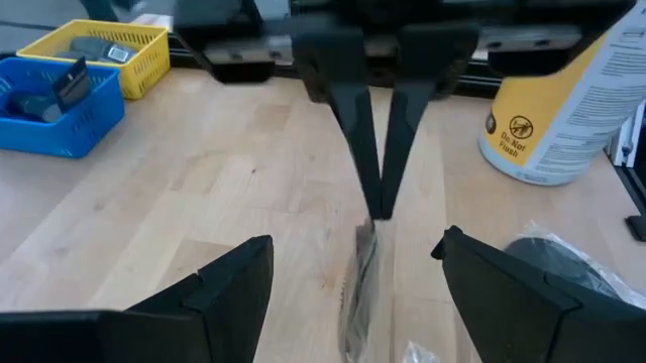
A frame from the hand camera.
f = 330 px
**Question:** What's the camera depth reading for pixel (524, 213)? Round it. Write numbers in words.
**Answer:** Thirty-one centimetres.

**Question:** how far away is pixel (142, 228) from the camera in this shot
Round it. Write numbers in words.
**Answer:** Thirty centimetres.

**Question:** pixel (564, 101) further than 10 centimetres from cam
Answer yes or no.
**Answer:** Yes.

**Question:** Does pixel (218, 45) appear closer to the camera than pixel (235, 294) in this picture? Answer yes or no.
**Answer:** No.

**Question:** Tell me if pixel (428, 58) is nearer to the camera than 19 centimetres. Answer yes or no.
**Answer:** Yes.

